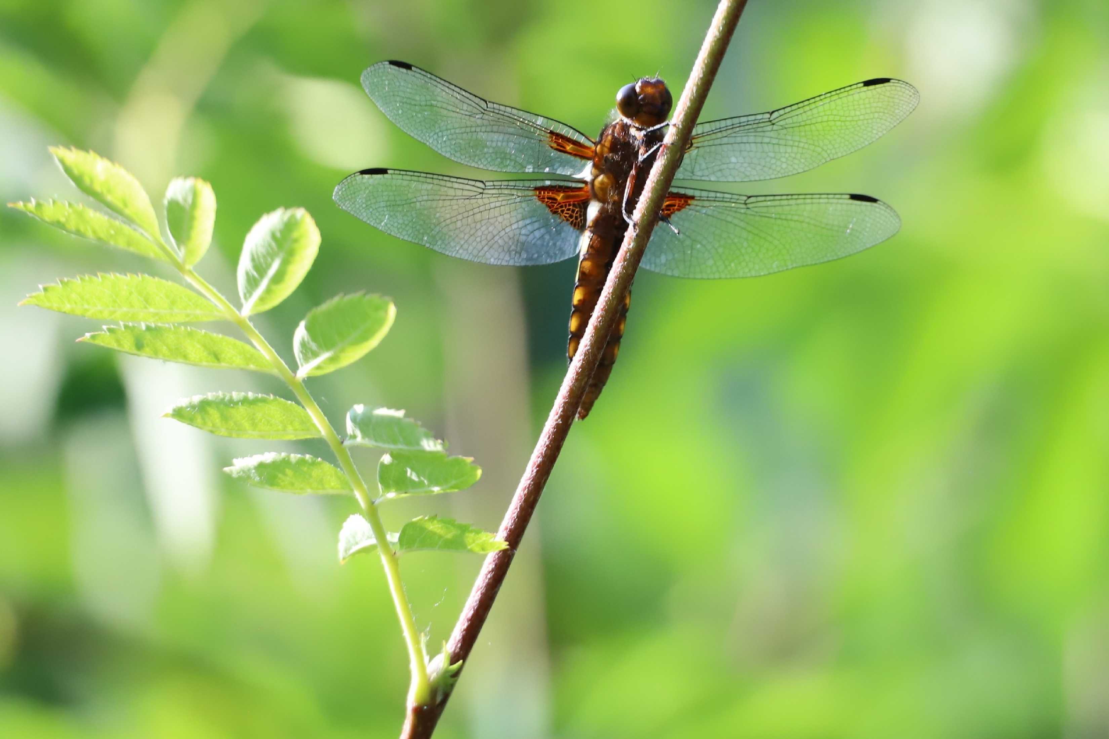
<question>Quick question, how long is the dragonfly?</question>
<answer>7.1 cm</answer>
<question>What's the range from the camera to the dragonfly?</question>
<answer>15.9 cm</answer>
